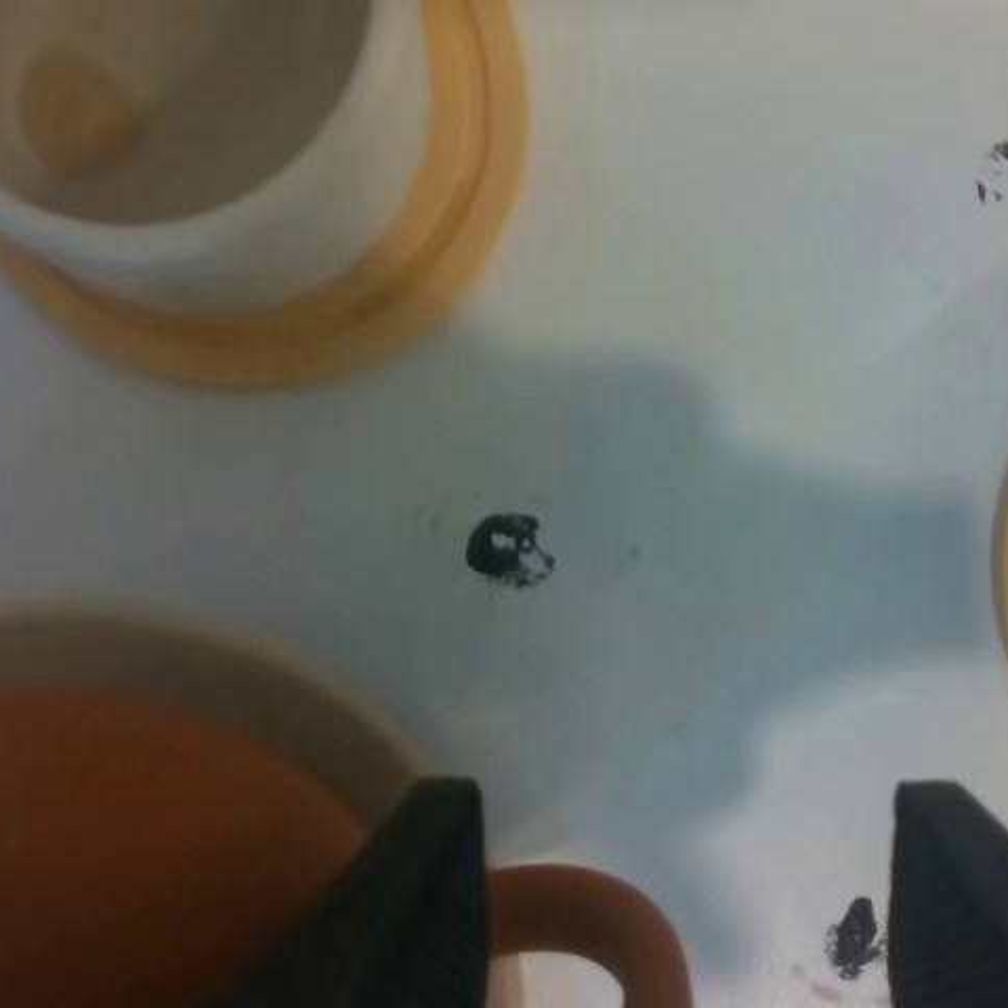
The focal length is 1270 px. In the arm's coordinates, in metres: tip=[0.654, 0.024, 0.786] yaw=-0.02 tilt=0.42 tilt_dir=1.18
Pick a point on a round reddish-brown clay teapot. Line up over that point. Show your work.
Round reddish-brown clay teapot: at (127, 843)
Going straight down, the gripper lands at: (630, 730)
Gap right in the picture ~ -0.053 m
Gap up in the picture ~ 0.001 m
Picture right, in the arm's axes = (cos(yaw), sin(yaw)) = (cos(-0.02), sin(-0.02)) = (1.000, -0.020)
Picture up, in the arm's axes = (-sin(yaw), cos(yaw)) = (0.020, 1.000)
Move = gap right * picture right + gap up * picture up = -0.053 * (1.000, -0.020) + 0.001 * (0.020, 1.000) = (-0.053, 0.002) m
New position = tip + move = (0.654, 0.024) + (-0.053, 0.002) = (0.601, 0.026) m
Distance to move = sqrt((-0.053)**2 + 0.002**2) = 0.053 m
Lined up to begin with (within 0.02 m)? 0.053 >= 0.02, so no
